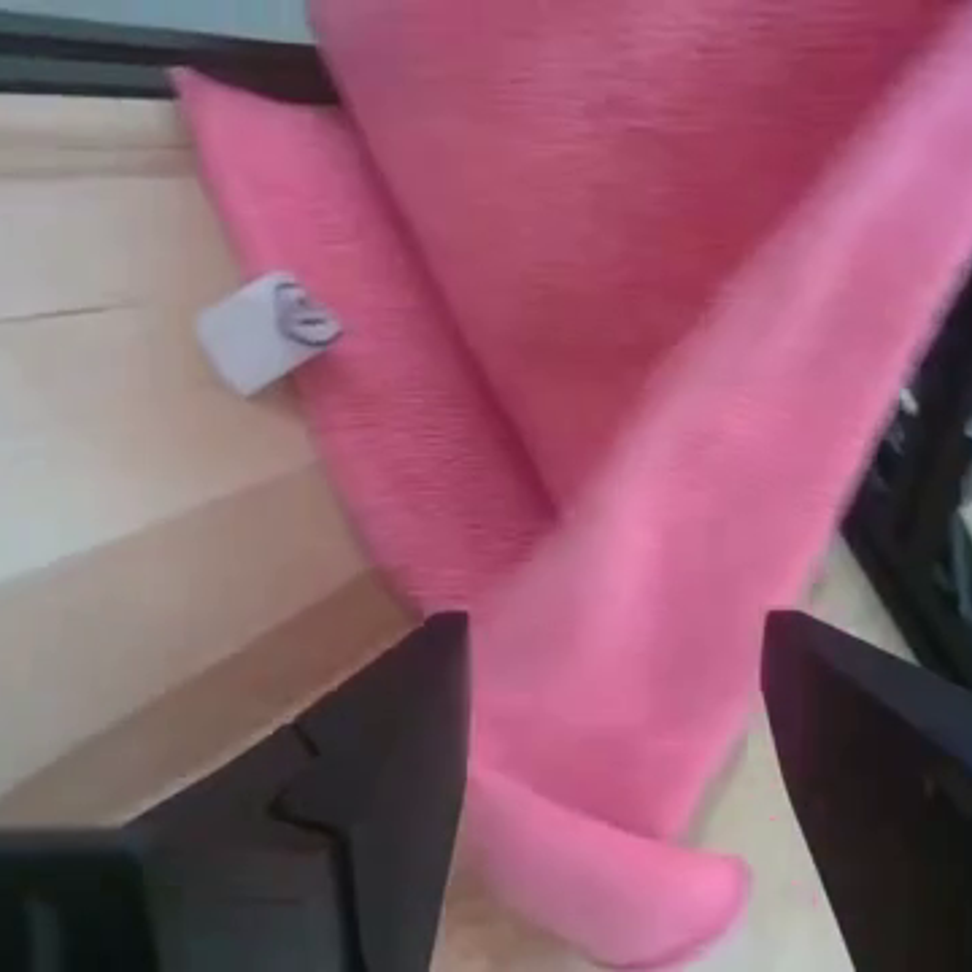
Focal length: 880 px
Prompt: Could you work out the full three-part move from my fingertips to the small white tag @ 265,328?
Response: 69 millimetres to the left, 22 millimetres up, 91 millimetres forward

